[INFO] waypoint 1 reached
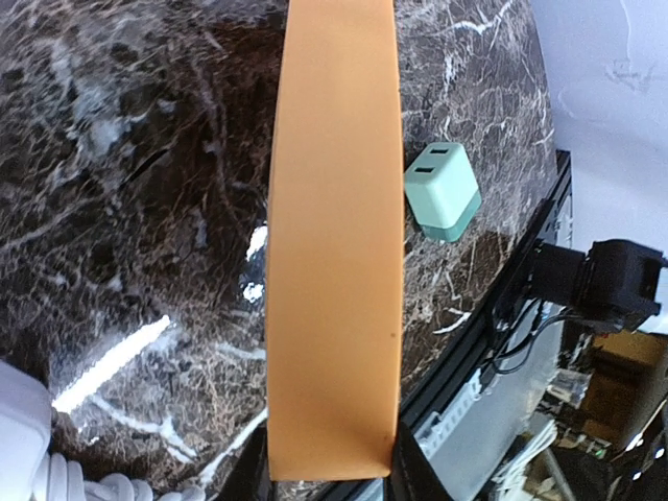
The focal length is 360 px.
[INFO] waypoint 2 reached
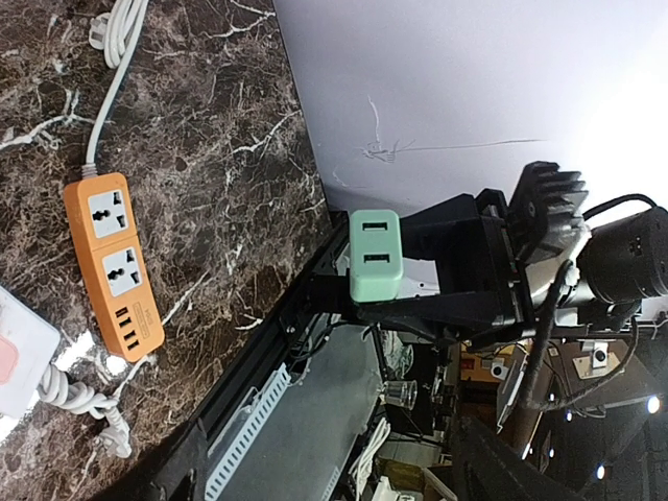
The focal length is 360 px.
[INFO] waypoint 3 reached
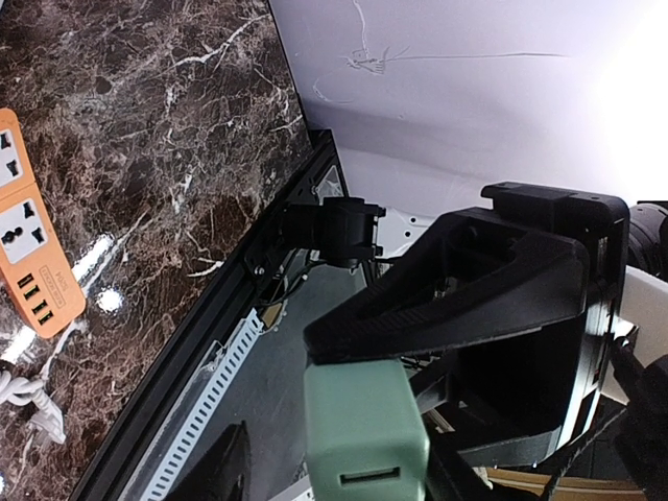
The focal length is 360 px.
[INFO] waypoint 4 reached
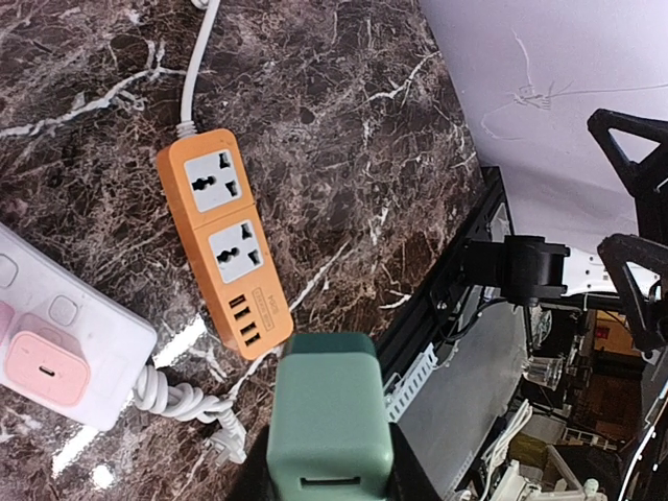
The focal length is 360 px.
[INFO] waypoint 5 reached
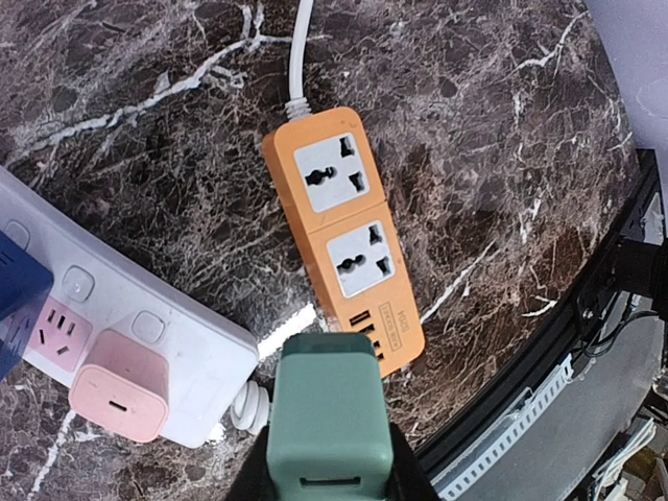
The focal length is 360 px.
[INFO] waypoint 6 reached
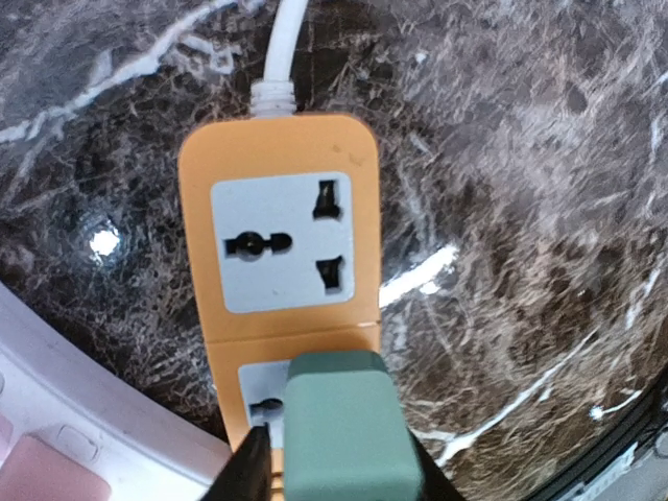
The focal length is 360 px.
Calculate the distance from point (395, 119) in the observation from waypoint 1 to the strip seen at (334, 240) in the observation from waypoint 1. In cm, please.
About 3.5 cm, straight-line.

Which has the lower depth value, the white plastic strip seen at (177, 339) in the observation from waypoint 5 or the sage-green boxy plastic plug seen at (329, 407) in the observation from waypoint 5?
That's the sage-green boxy plastic plug.

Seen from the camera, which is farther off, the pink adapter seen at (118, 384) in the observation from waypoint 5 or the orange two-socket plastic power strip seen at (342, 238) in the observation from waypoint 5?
the orange two-socket plastic power strip

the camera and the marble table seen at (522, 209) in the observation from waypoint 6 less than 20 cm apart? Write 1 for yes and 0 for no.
1

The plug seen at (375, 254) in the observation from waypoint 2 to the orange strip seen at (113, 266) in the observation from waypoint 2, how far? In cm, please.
My estimate is 21.2 cm.

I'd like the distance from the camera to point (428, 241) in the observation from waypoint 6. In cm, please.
It's 12.7 cm away.

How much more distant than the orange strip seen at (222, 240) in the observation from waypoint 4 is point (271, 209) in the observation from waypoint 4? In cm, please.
Approximately 5.9 cm.

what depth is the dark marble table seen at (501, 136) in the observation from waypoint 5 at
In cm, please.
I'd estimate 25.2 cm.

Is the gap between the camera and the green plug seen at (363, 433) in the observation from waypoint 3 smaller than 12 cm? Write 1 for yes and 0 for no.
1

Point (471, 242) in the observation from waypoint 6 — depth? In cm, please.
Roughly 13.0 cm from the viewpoint.

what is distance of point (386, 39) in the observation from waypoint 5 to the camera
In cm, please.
20.7 cm, roughly.

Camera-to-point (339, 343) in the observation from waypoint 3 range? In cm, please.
Roughly 9.0 cm.

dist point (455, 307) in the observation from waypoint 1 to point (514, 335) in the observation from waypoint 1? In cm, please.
Approximately 15.9 cm.

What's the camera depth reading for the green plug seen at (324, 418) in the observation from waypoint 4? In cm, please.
Its depth is about 7.0 cm.

